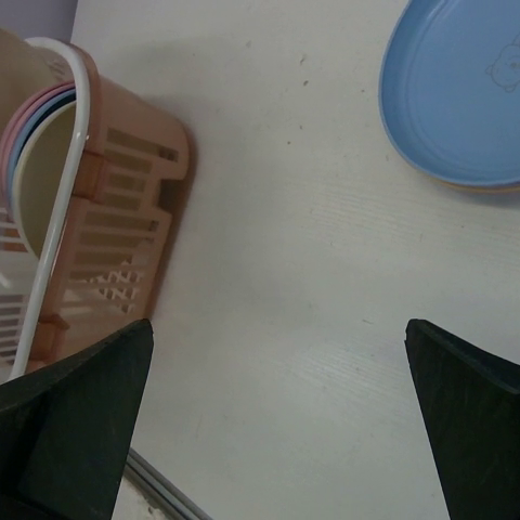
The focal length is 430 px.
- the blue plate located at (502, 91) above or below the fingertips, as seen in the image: above
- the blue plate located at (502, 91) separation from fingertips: 26.2 cm
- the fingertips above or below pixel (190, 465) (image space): above
